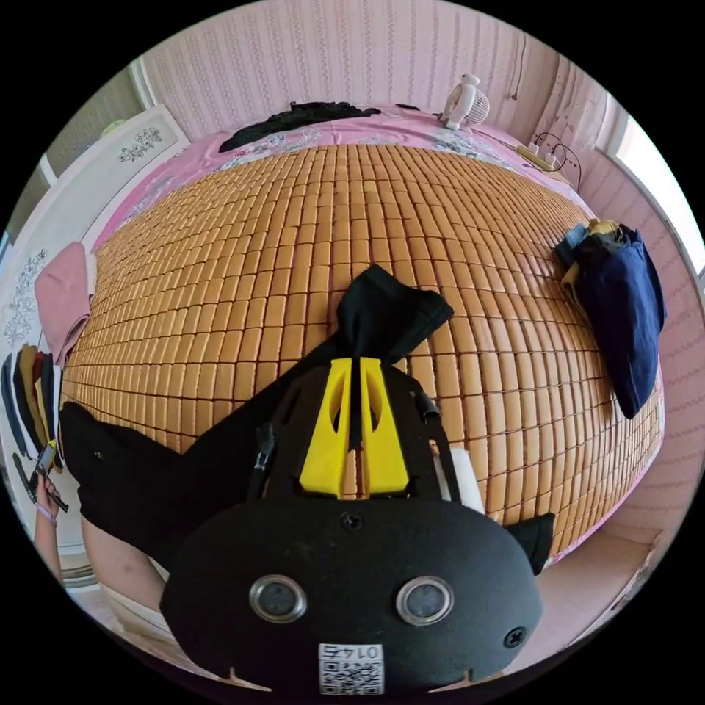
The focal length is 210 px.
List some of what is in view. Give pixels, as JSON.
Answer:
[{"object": "small fan", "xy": [466, 103]}, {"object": "black garment", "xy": [294, 117]}, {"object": "pants", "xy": [388, 312]}]

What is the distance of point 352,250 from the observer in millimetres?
221

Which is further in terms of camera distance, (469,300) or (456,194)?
(456,194)

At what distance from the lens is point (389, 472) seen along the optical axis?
0.06 metres

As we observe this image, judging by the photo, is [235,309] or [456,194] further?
[456,194]

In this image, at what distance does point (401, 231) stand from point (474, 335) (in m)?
0.15

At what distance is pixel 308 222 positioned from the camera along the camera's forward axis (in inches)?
9.40

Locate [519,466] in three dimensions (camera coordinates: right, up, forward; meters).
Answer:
(0.159, -0.102, 0.142)

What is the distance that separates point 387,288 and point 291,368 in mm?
120

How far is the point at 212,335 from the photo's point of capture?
196 millimetres

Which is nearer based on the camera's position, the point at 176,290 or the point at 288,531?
the point at 288,531

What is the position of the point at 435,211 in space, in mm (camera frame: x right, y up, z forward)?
(116, 210, 235)

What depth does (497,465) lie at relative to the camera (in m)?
0.14

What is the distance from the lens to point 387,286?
197mm

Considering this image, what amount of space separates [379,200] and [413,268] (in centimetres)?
13.7

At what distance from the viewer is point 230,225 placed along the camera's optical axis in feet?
0.82

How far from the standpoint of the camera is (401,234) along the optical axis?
0.732 ft

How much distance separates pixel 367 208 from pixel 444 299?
17.2 centimetres
